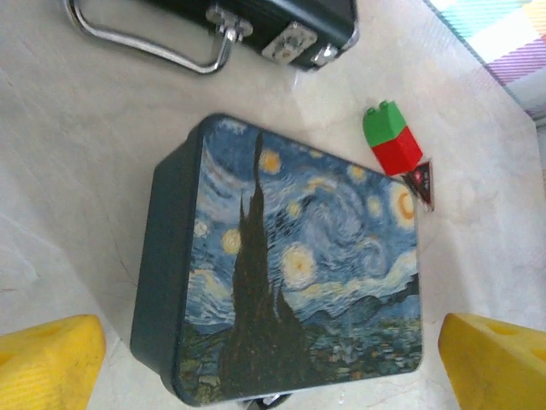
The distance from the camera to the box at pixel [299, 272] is 6.8 inches.
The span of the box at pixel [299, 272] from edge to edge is 5.0 inches.
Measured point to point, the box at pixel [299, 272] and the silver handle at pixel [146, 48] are 6.7 inches apart.
